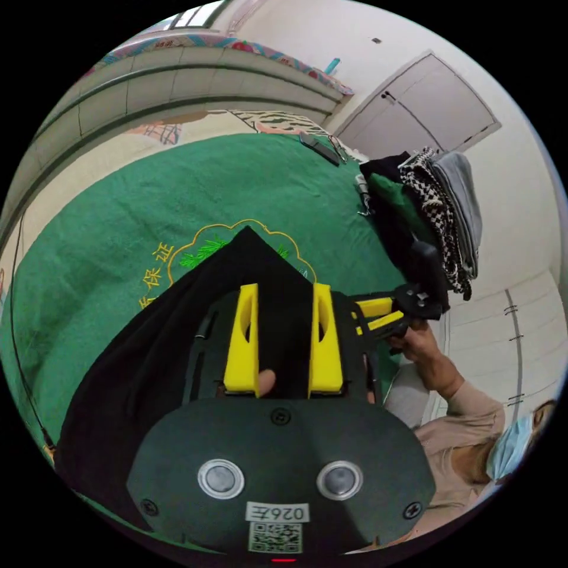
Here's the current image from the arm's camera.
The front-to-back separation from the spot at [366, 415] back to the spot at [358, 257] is 37.9 cm.
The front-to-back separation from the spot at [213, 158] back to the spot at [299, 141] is 19.0 cm.
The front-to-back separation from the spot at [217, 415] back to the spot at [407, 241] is 43.0 cm.
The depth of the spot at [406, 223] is 44.1 cm.
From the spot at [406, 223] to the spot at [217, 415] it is 63.1 cm.
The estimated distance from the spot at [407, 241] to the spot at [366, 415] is 61.6 cm.
